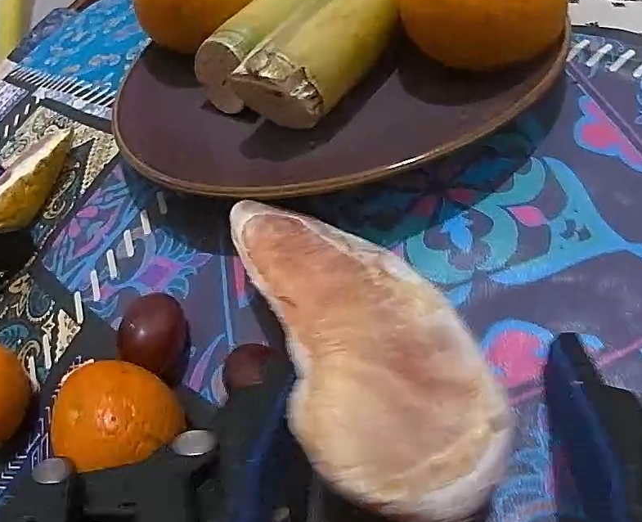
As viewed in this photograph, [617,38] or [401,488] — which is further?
[617,38]

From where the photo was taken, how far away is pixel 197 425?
0.434 ft

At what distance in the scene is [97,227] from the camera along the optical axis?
19.0cm

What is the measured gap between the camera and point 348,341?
0.105 meters

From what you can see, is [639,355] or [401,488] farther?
[639,355]

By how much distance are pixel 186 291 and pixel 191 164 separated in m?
0.045

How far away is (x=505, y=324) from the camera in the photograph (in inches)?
4.98

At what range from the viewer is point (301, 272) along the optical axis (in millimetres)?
120

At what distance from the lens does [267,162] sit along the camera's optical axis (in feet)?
0.558

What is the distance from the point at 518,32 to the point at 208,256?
0.411 ft

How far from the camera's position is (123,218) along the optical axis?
0.622 ft

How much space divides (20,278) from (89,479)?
0.477 ft

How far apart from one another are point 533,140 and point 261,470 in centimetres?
13.6

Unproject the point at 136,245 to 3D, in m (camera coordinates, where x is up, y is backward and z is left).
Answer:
(0.005, -0.178, 0.068)

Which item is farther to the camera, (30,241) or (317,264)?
(30,241)

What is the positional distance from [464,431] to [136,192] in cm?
16.0

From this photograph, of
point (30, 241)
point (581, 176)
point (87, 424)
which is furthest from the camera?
point (30, 241)

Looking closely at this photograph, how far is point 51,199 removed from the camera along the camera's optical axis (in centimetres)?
21.4

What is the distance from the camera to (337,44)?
0.159 m

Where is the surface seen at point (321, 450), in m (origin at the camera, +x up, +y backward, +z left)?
(-0.036, -0.091, 0.001)

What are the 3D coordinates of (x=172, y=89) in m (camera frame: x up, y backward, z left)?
(0.076, -0.218, 0.071)

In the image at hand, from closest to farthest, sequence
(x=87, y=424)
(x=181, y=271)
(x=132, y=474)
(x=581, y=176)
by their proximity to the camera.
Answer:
(x=132, y=474) < (x=87, y=424) < (x=581, y=176) < (x=181, y=271)

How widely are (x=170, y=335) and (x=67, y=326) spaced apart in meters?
0.058
